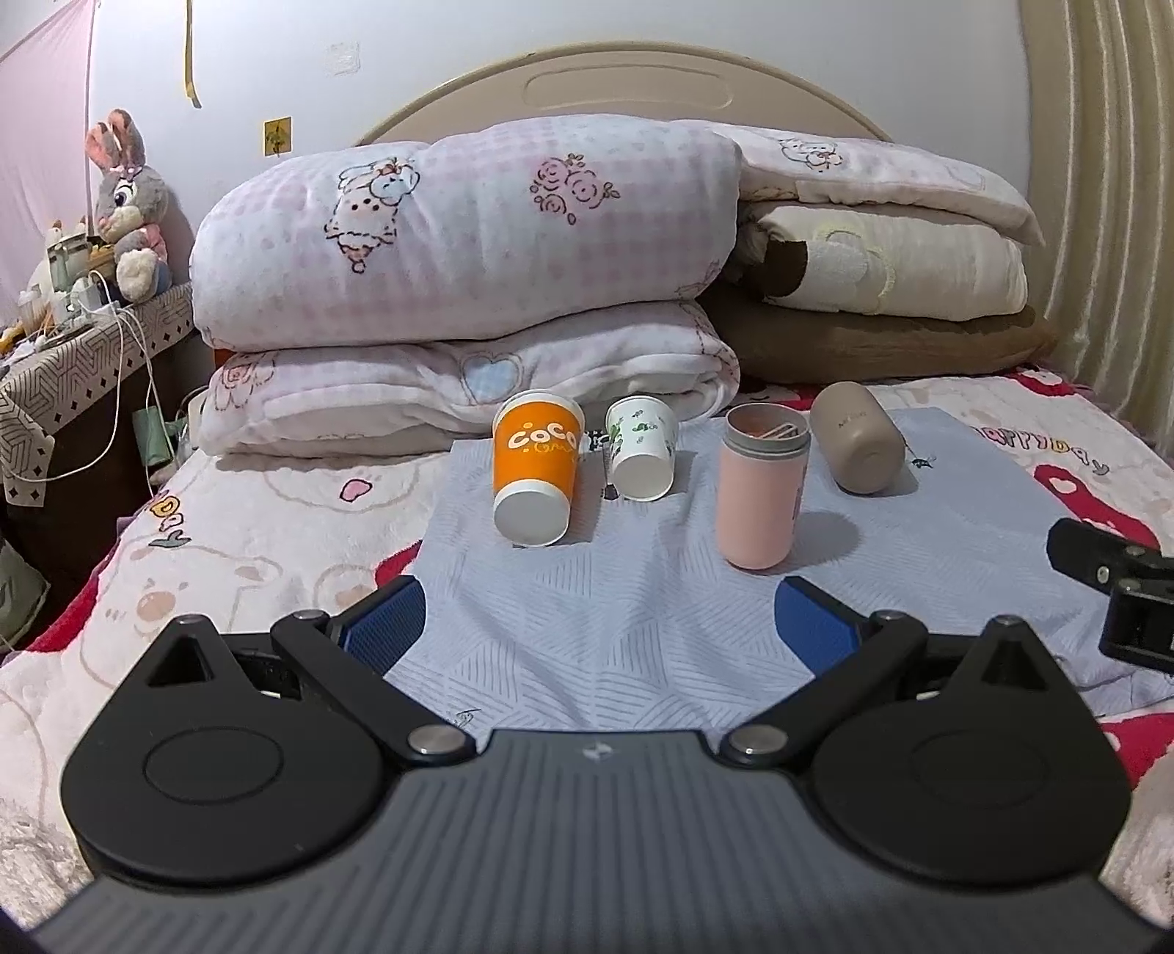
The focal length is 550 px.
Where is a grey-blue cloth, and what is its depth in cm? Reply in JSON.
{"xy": [625, 624], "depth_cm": 35.2}
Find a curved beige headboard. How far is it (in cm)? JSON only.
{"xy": [658, 81], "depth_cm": 86.9}
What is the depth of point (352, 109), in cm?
91.8
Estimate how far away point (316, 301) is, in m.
0.485
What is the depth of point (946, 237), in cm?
63.1
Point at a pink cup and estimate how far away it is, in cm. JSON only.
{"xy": [768, 439], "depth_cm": 33.5}
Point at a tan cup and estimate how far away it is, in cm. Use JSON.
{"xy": [862, 445], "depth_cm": 43.4}
